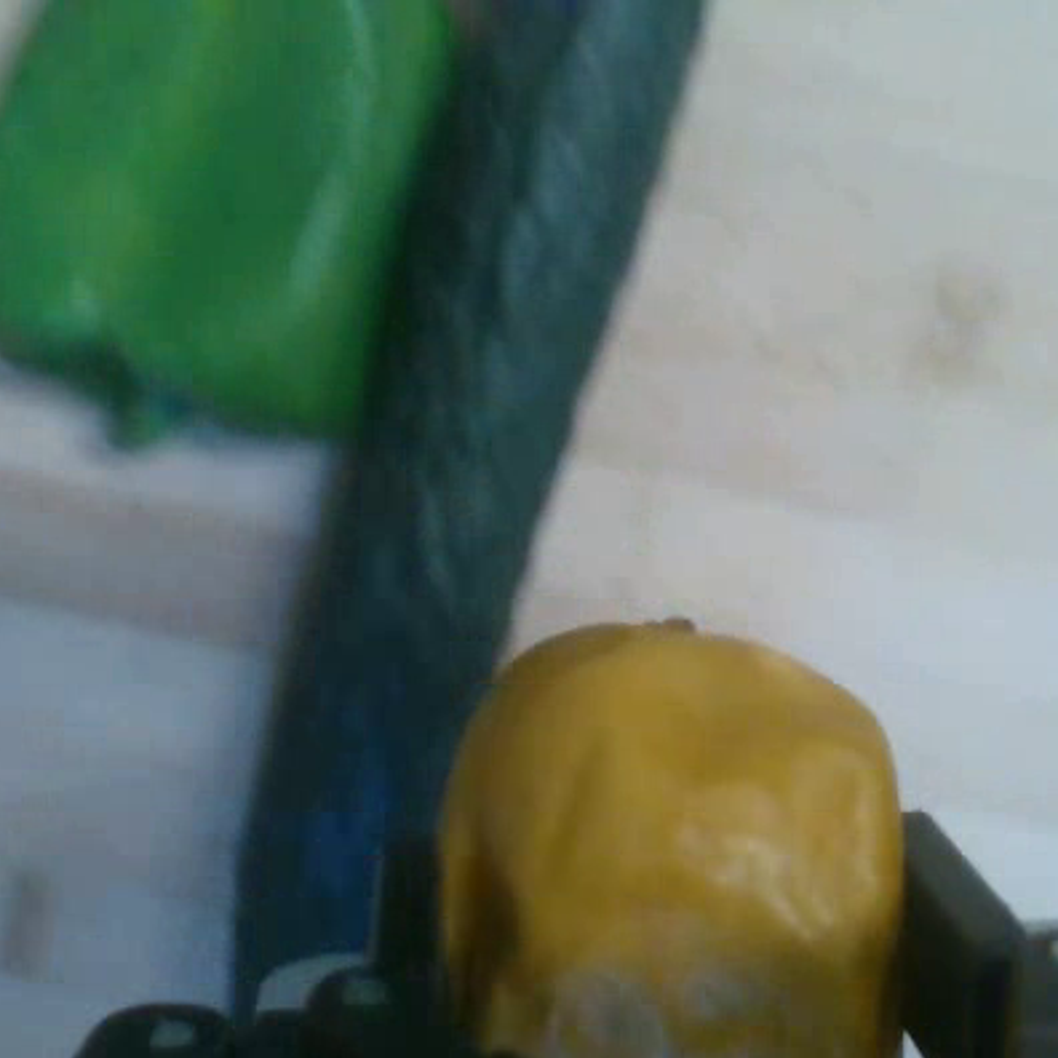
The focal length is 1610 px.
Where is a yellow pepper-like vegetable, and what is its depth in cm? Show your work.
Pixel: (674, 840)
Opposite edges: (444, 895), (901, 895)
Size in pixels = 901 - 444 = 457 px
True size ≈ 4.5 cm
Distance from the camera = focal length * true size / size in pixels = 1610 * 4.5 / 457 = 15.9 cm
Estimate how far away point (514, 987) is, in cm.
15.8
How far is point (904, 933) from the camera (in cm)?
16.4
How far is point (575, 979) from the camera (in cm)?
15.5
